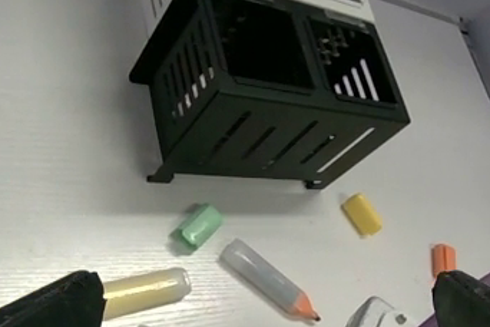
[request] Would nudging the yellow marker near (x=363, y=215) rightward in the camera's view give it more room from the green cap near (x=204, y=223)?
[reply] yes
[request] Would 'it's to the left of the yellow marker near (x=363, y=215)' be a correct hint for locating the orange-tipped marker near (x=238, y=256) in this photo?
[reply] yes
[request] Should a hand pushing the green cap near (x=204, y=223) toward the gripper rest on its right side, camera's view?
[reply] no
